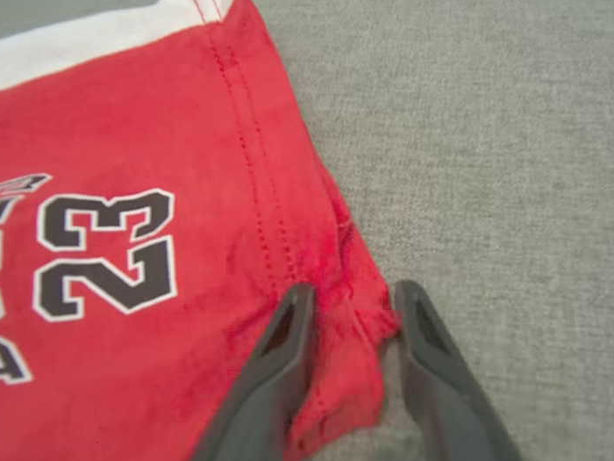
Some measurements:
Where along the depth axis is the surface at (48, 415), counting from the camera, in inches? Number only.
3.2

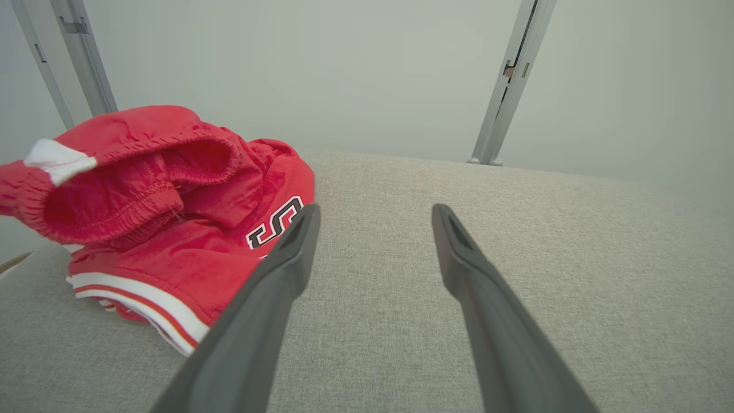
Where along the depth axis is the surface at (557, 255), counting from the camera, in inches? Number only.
11.2

